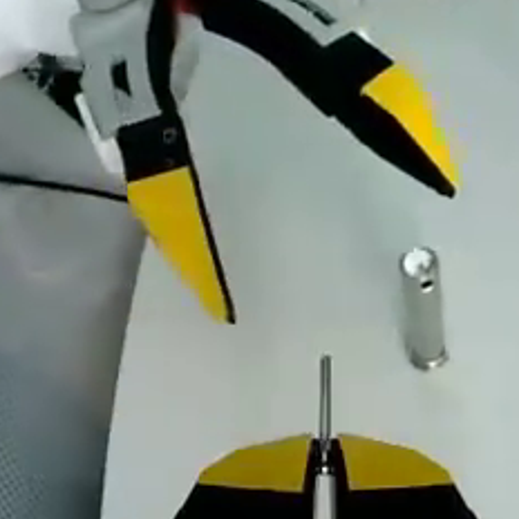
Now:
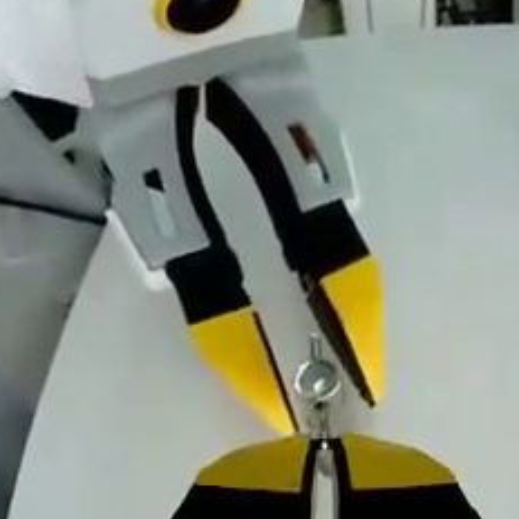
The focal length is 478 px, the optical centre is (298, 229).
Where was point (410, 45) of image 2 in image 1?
[402, 10]
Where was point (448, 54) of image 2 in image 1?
[440, 13]
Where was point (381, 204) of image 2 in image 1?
hidden
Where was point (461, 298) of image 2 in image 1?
[497, 223]
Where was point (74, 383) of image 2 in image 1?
[151, 354]
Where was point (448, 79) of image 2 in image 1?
[450, 36]
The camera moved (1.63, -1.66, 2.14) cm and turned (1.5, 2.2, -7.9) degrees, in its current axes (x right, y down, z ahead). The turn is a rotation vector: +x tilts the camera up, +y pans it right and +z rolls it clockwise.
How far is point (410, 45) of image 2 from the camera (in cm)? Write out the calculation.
In image 1: (402, 10)
Lens distortion: too large to triangulate
Depth ≈ 46.9 cm
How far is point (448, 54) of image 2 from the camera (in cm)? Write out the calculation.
In image 1: (440, 13)
Lens distortion: too large to triangulate
Depth ≈ 43.9 cm
